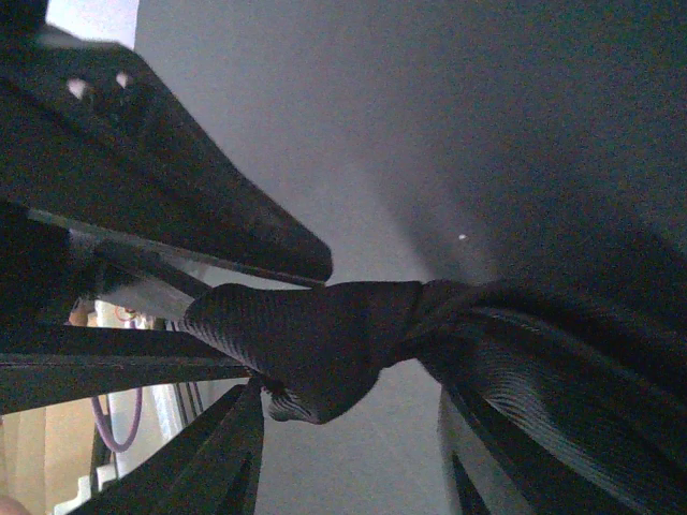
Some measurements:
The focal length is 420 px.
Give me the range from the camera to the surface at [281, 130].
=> 8.3 in.
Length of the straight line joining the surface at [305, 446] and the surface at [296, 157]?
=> 5.4 in.
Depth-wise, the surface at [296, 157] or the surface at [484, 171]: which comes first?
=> The surface at [484, 171].
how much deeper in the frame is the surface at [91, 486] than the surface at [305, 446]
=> 24.7 in.
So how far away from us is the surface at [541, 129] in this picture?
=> 4.0 in.
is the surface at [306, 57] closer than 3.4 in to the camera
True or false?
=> False.
